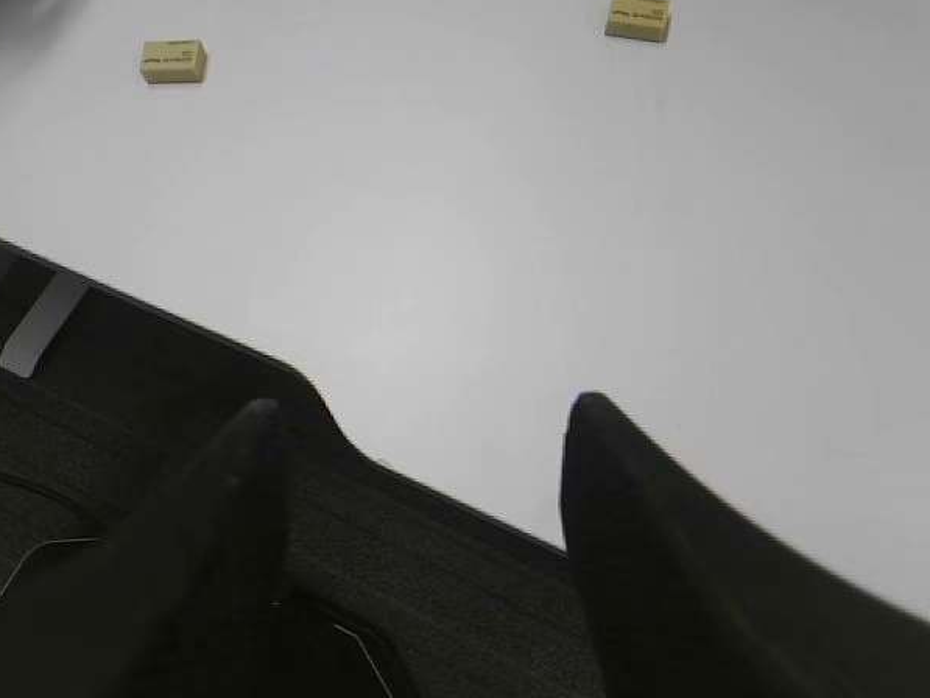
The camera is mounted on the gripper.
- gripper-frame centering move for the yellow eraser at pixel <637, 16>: 121 mm right and 38 mm up.
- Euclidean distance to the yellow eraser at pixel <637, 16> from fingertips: 363 mm.
